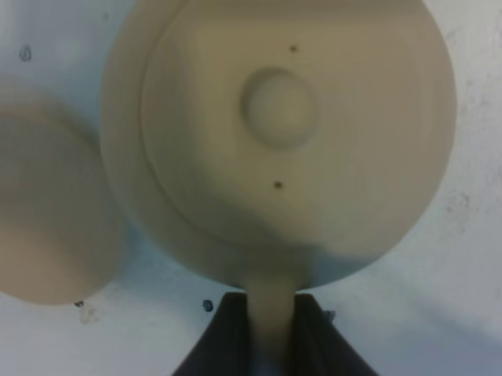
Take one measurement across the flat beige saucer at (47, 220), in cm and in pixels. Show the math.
Real size ≈ 9.7 cm
Edge pixels: (62, 123), (62, 302)
Apparent size = 302 - 123 = 179 px
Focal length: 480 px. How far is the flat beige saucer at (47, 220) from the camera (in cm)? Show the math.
Depth = focal length × real size / apparent size = 480 × 9.7 / 179 = 26.0 cm
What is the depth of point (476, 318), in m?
0.239
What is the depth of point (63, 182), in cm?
23.4
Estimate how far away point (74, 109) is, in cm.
23.0
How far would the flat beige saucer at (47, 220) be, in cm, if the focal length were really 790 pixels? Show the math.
Depth = focal length × real size / apparent size = 790 × 9.7 / 179 = 42.8 cm
